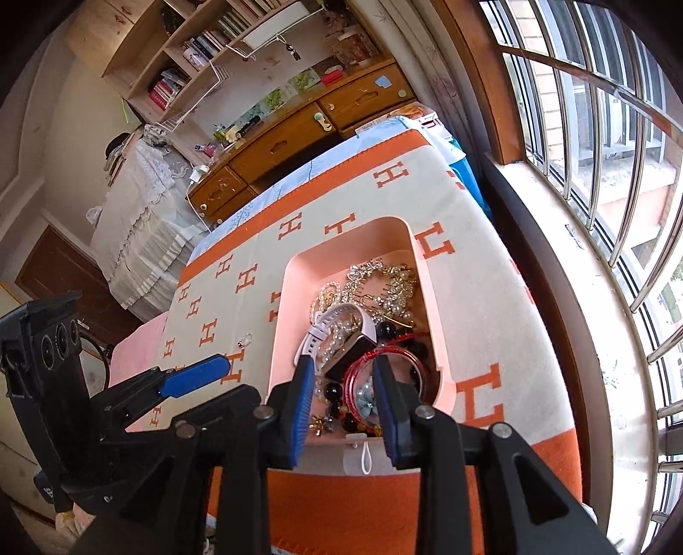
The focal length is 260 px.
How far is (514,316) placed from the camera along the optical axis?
0.159 m

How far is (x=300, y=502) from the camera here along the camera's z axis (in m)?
0.166

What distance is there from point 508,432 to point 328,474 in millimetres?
161

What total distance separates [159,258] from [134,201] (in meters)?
0.414

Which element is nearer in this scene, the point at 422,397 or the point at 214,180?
the point at 422,397

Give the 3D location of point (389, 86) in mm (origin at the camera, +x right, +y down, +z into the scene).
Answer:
(172, -758, 721)

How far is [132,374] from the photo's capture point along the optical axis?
3.038ft

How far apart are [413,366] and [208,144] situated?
1713 mm

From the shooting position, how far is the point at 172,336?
47.1 cm

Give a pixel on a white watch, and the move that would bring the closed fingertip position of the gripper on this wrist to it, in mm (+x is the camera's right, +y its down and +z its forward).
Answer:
[341,323], offset (-2, -10, 100)

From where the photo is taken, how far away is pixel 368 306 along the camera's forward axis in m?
0.221

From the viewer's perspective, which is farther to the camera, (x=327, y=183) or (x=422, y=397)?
(x=327, y=183)

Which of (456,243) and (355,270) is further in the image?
(355,270)

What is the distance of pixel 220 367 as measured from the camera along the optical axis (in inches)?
7.04

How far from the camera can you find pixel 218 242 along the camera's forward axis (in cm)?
57.3

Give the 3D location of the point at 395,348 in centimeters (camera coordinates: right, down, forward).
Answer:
(3.7, 3.7, 17.4)

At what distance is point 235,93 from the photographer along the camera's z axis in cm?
110.0

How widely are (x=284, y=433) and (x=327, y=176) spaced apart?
0.438 metres

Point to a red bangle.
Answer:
[362,362]
